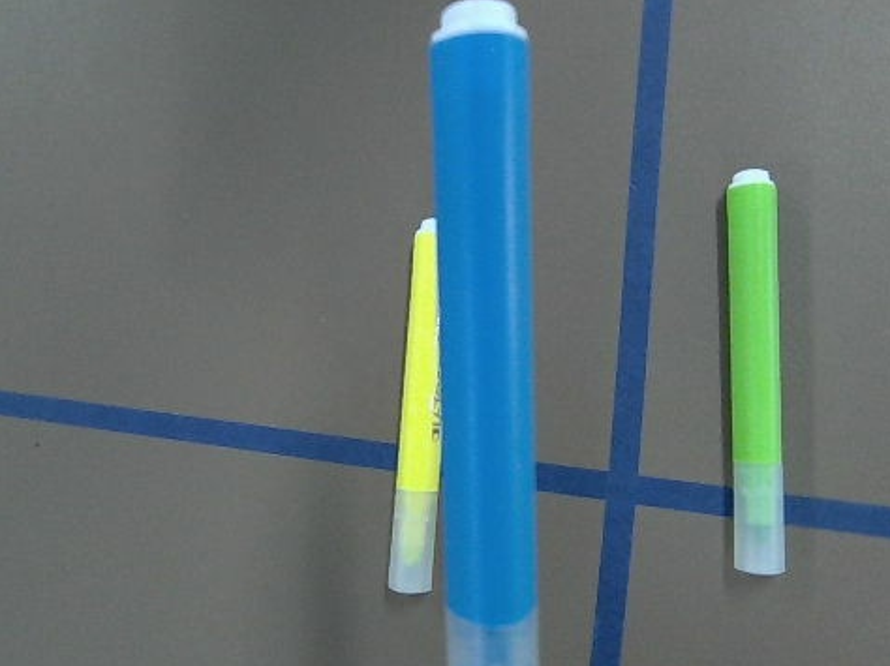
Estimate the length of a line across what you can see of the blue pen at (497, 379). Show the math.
True span ≈ 1.4 cm
Edges: (441, 381), (531, 378)
Apparent span = √((531 - 441)² + (381 - 378)²) = 90 px
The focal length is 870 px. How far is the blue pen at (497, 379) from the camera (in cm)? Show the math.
Distance = focal length · true span / apparent span = 870 · 1.4 / 90 = 13.5 cm
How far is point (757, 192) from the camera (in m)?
0.283
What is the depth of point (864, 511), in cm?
27.9
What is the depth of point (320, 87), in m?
0.335
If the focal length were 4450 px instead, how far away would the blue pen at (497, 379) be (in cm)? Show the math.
Distance = focal length · true span / apparent span = 4450 · 1.4 / 90 = 69.2 cm
